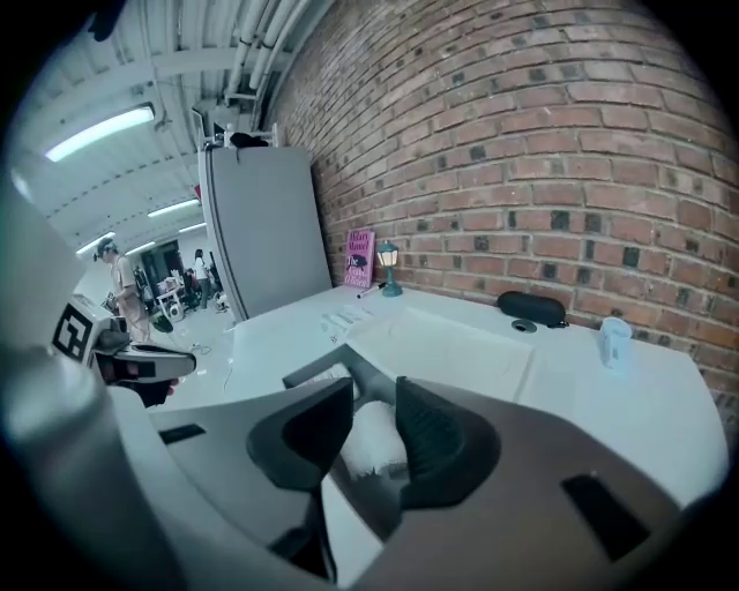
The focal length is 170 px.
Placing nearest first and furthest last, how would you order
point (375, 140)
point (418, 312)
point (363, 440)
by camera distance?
point (363, 440) → point (418, 312) → point (375, 140)

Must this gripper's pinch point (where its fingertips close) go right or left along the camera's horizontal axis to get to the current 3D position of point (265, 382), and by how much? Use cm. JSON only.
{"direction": "left", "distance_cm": 20.1}

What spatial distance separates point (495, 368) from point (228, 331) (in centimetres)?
255.9

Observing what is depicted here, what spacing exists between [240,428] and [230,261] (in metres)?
0.86

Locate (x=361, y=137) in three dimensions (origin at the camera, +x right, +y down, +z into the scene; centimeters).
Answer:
(-4.4, -62.1, 56.0)

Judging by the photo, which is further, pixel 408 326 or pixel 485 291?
pixel 485 291

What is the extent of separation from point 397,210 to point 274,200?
0.60m

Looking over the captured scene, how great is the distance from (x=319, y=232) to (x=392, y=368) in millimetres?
885

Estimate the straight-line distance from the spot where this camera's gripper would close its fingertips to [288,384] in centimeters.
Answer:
16.9

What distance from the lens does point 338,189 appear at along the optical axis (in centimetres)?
77.7

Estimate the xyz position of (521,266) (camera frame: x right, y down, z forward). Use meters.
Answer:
(0.361, -0.067, 0.349)

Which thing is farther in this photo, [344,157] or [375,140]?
[344,157]

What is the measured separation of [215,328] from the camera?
1.90 m

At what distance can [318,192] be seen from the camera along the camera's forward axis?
92.8 cm

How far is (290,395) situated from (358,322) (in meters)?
0.29

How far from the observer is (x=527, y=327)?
0.31m

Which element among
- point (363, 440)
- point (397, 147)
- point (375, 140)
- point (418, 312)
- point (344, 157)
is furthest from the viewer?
point (344, 157)

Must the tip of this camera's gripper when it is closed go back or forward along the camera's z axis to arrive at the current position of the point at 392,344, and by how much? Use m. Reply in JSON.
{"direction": "forward", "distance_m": 0.133}

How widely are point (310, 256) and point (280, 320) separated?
1.485ft

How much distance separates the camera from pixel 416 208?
520 millimetres

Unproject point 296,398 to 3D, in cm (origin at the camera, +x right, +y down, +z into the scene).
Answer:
(-3.7, 5.0, 7.2)

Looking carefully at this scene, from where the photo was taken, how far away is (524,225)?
31.4cm

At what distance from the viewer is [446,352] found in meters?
0.20

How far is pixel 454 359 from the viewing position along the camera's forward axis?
7.42 inches

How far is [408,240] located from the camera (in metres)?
0.59

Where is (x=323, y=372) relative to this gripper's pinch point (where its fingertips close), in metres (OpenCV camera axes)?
(-0.060, 0.055, 0.116)

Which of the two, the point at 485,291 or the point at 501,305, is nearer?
the point at 501,305
